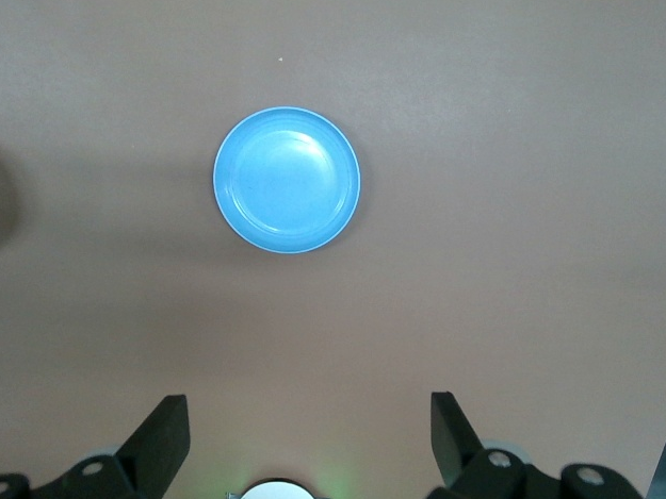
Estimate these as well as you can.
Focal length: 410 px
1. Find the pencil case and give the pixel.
No pencil case in view.
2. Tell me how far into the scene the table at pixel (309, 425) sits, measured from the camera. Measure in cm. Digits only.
69.0
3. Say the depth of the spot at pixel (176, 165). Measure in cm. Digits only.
56.7
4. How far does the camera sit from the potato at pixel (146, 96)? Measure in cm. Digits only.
Not in the image.
